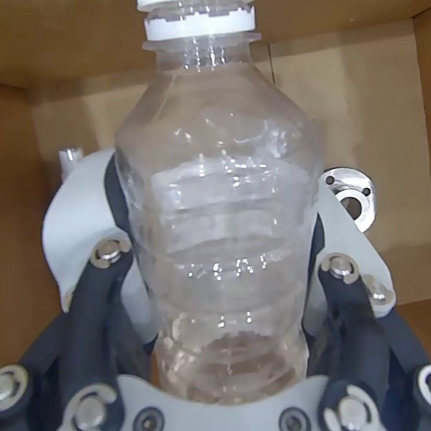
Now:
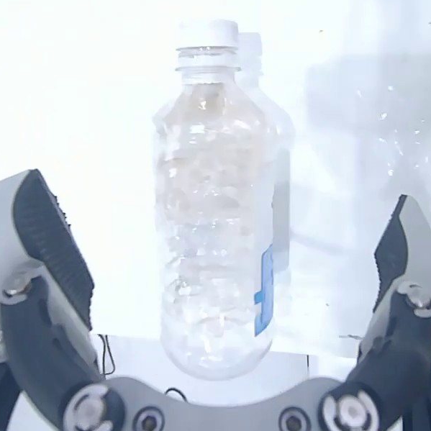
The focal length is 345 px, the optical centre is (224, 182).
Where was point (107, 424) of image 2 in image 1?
on the gripper
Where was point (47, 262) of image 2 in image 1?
moved
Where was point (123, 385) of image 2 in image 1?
on the gripper
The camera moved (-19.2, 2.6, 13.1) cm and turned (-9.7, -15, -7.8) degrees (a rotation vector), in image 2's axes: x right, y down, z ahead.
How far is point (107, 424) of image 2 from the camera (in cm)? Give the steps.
Match in image 1: it moves with the camera, so can't triangulate
Estimated depth ≈ 5.6 cm
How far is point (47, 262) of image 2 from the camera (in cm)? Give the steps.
Match in image 1: it moved, so can't triangulate
Estimated depth ≈ 9.1 cm
